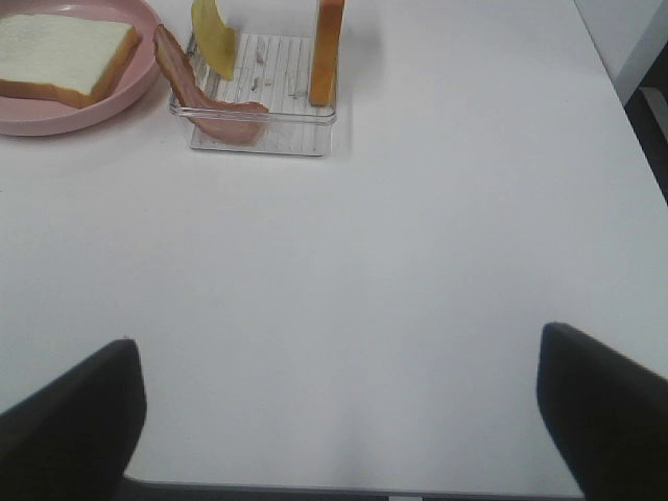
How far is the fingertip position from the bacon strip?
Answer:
34.3 cm.
